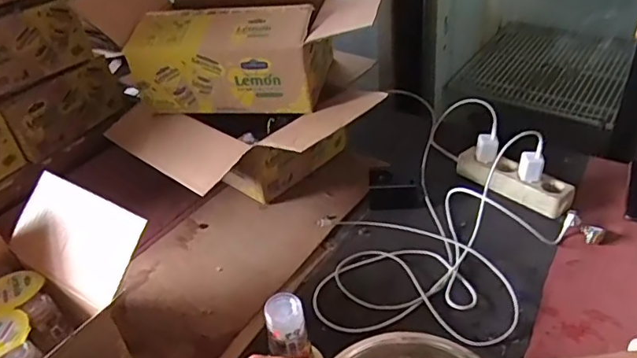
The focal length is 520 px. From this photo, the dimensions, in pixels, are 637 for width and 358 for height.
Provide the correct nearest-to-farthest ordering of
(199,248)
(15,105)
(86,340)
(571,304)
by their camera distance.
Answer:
(86,340), (571,304), (199,248), (15,105)

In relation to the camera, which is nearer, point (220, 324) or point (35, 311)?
point (35, 311)

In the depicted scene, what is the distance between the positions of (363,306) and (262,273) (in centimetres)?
17.4

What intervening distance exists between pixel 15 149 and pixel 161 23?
0.388 m

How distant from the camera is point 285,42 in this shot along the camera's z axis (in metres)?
0.869

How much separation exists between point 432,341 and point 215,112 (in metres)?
0.563

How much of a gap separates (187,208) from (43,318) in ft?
1.062

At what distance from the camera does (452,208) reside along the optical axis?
0.861 m

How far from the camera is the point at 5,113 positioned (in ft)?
3.235

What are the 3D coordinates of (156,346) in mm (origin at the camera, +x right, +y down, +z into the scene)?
(-227, 234, 731)

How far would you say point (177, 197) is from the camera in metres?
0.948

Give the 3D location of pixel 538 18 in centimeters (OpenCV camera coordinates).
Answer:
(64.6, -47.3, 154.9)

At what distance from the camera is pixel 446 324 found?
71.7 centimetres

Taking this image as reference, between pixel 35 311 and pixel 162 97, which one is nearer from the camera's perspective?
pixel 35 311

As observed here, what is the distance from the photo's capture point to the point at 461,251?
31.66 inches

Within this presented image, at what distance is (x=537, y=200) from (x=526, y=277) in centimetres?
15.5

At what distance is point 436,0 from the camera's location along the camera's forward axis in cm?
112.8

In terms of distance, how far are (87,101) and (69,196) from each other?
1.516 feet

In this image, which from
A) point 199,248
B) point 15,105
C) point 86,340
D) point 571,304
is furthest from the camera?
point 15,105

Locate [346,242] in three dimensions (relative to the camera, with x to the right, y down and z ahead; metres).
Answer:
(0.047, 0.106, 0.877)

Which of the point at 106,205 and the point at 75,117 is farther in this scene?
the point at 75,117

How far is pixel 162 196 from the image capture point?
959 mm

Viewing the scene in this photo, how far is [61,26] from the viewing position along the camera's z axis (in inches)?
39.71
